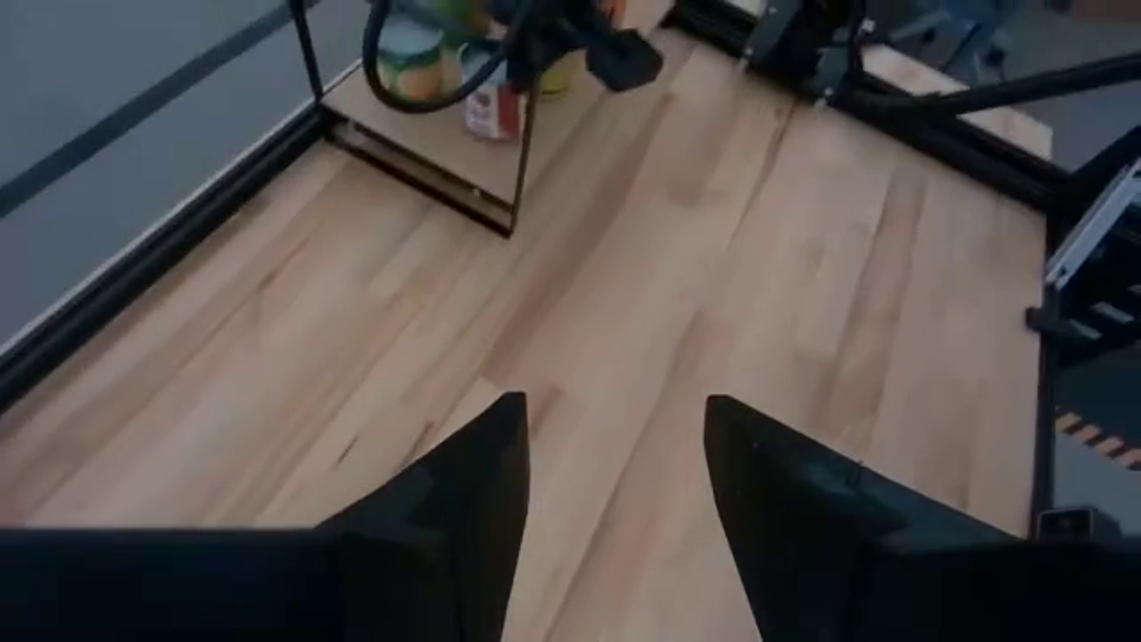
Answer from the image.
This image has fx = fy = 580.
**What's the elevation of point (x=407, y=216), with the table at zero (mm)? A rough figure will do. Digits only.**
0

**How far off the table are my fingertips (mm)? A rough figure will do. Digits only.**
332

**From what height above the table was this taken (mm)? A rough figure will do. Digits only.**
433

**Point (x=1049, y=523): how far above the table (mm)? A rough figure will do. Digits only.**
23

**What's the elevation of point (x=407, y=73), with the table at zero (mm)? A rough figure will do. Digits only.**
80

